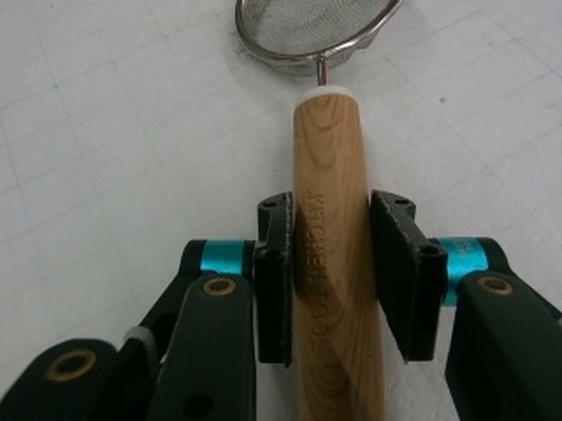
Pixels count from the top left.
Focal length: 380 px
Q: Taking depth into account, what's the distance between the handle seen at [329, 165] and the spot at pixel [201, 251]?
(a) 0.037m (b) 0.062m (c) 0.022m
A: (a)
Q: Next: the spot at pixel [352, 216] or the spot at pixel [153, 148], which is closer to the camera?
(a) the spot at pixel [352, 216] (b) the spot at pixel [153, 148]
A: (a)
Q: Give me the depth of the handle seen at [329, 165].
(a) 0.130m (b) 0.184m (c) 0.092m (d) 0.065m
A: (c)
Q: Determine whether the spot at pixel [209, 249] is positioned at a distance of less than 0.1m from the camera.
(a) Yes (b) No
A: (a)
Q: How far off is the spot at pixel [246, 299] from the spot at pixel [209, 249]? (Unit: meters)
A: 0.019m
